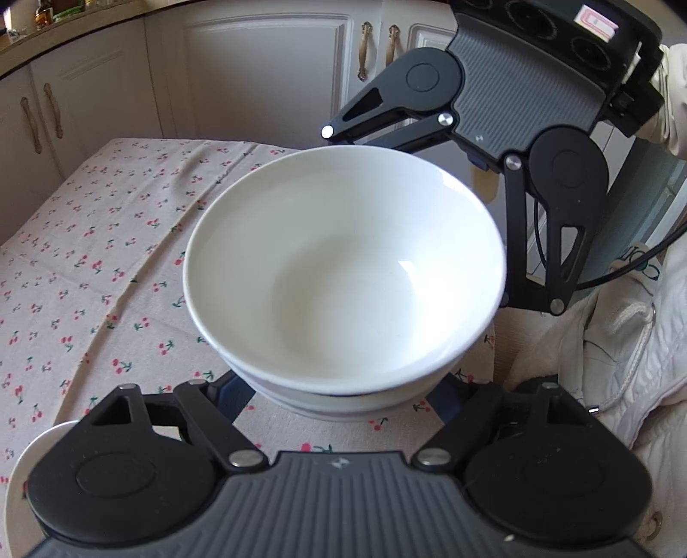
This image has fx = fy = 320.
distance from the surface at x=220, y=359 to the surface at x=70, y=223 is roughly 0.293 m
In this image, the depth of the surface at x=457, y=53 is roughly 0.124 m.
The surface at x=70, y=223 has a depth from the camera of 0.286 m.
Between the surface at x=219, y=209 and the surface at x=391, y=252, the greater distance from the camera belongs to the surface at x=391, y=252.
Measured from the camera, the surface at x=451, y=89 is 0.133 m away.
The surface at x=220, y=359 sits 0.207 m from the camera.
